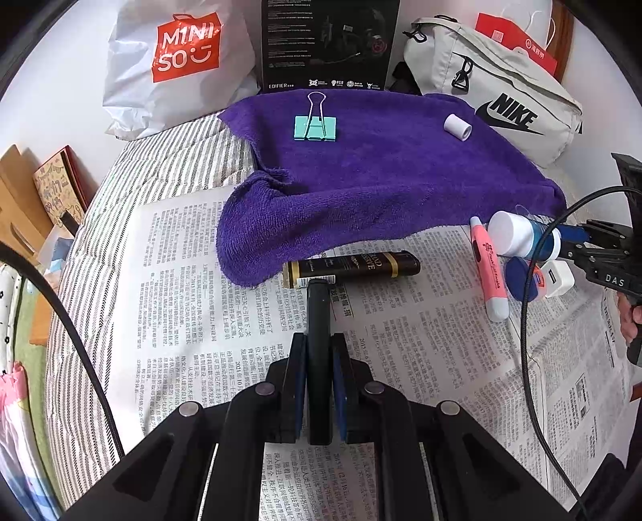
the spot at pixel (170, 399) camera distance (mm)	103
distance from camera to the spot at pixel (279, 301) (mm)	139
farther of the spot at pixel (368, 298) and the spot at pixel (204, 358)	spot at pixel (368, 298)
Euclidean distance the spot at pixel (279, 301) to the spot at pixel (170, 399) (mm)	86
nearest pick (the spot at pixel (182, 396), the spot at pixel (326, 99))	spot at pixel (182, 396)
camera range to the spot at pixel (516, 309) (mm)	139
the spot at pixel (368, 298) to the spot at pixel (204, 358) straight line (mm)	99
